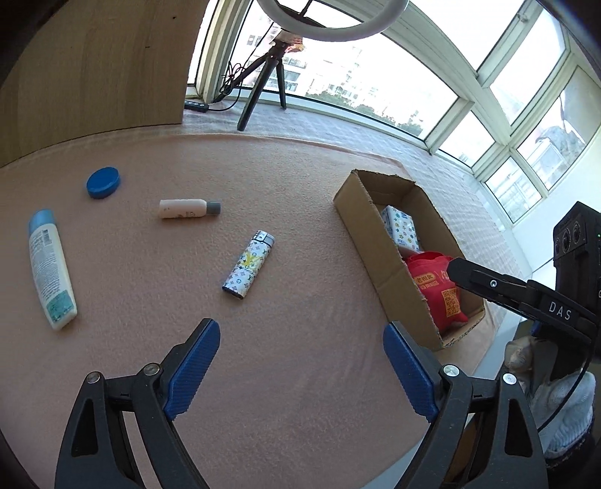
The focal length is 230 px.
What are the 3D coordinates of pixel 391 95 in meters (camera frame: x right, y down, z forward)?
(0.300, -0.540, 0.599)

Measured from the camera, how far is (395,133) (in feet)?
2.349

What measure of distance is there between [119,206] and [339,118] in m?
0.617

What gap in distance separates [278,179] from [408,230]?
0.210 metres

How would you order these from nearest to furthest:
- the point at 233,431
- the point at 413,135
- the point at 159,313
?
the point at 233,431, the point at 159,313, the point at 413,135

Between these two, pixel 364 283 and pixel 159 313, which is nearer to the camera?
pixel 159 313

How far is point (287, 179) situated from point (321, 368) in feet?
0.865

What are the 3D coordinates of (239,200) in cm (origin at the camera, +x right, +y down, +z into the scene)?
(-7.9, -7.2, 28.1)

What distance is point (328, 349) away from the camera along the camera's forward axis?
0.222m

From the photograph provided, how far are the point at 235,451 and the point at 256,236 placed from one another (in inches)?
8.57

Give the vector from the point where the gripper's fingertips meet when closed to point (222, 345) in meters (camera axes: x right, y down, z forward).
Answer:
(-0.070, 0.044, 0.057)

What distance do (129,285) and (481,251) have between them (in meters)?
0.794

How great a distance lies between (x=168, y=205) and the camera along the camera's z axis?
0.216 meters

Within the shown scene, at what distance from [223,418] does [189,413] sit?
30mm

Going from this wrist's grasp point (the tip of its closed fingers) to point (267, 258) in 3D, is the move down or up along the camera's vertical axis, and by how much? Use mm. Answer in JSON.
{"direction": "up", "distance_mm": 33}

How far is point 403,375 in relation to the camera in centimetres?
8.3

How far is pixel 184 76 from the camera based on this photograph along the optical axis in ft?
0.863

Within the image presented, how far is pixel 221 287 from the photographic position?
0.215 metres

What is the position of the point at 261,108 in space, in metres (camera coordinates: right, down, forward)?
(-0.094, -0.350, 0.462)

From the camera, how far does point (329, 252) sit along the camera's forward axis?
292 millimetres

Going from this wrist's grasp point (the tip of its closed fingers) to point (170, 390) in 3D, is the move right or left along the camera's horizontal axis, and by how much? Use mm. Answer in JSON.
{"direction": "left", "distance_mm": 44}

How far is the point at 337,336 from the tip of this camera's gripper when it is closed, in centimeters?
12.1

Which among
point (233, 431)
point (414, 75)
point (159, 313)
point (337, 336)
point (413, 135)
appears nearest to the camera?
point (233, 431)

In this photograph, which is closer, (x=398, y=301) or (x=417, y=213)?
(x=398, y=301)

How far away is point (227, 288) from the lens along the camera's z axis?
209 mm

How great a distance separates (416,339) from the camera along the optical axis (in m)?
0.227

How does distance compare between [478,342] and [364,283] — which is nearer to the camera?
[364,283]
